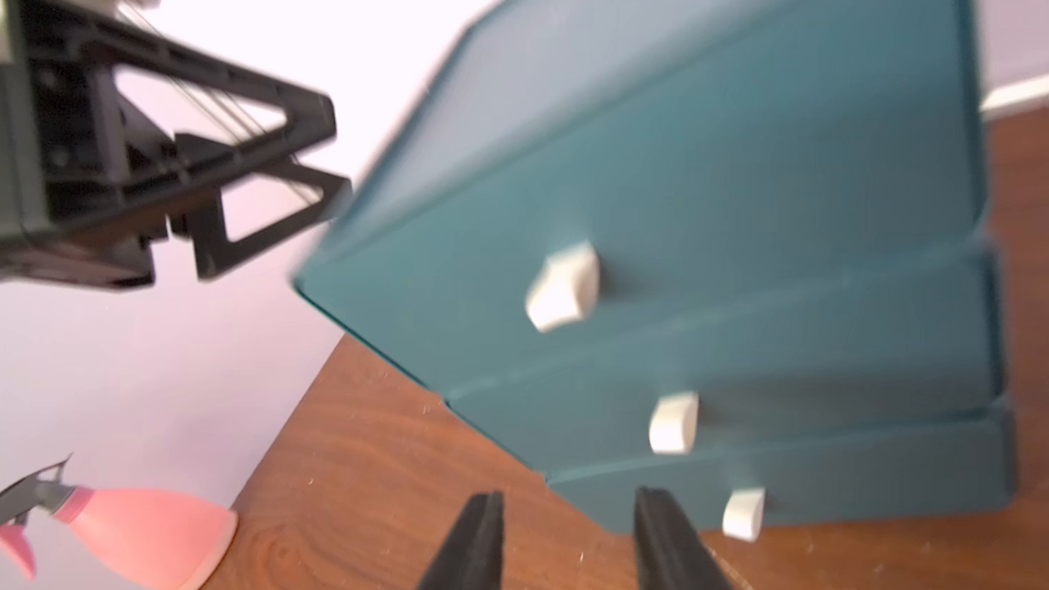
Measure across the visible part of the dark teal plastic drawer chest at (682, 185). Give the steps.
Actual span: about 16.7 cm
Edge pixels: (340, 217), (983, 157)
Span in the image = sqrt((983 - 340)^2 + (217 - 157)^2) = 646 px
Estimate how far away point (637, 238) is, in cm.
12.7
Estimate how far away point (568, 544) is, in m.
0.299
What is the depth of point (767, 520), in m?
0.230
